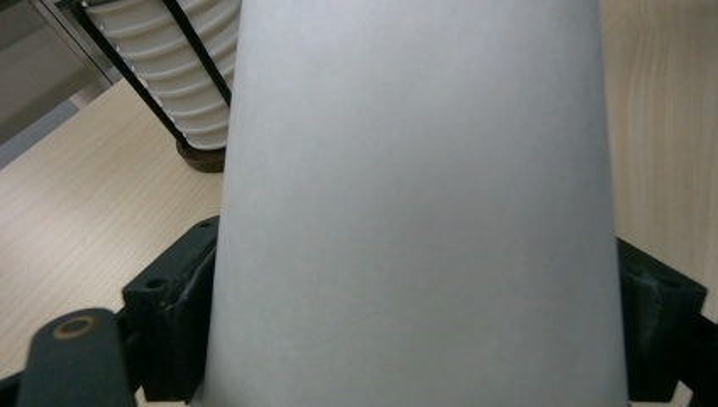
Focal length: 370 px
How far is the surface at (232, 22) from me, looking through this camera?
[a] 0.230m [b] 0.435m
[a]
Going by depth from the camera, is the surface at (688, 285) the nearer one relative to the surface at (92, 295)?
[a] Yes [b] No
[a]
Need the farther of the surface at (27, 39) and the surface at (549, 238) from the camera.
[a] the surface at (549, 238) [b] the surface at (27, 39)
[b]
